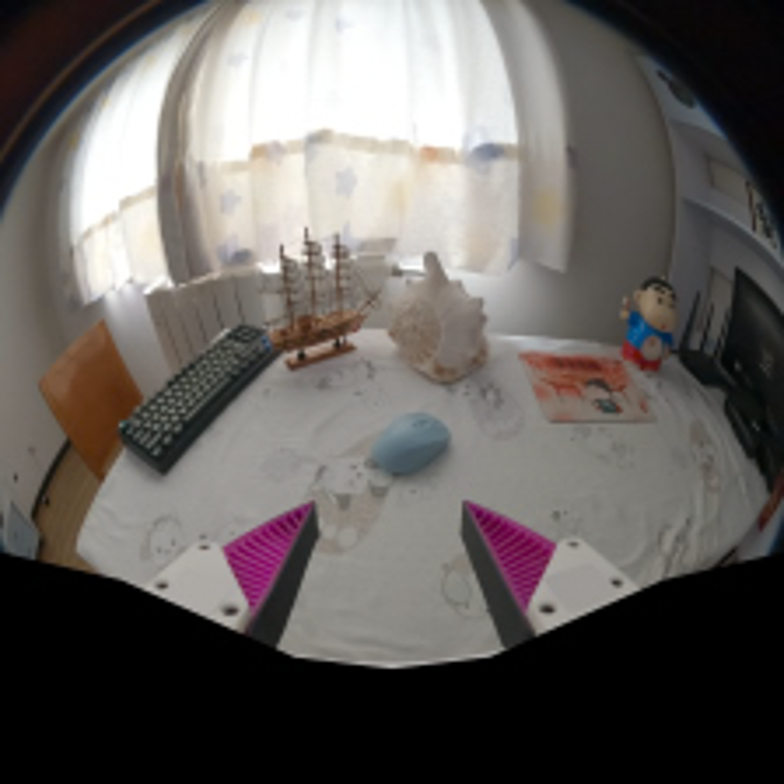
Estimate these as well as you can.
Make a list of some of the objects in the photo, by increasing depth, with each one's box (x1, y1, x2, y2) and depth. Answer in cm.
- blue computer mouse: [371, 413, 452, 476], 34.2 cm
- black keyboard: [119, 326, 280, 472], 35.0 cm
- white conch shell: [388, 252, 486, 382], 46.6 cm
- red magazine: [518, 354, 654, 424], 47.2 cm
- wooden sailing ship model: [266, 228, 382, 371], 49.4 cm

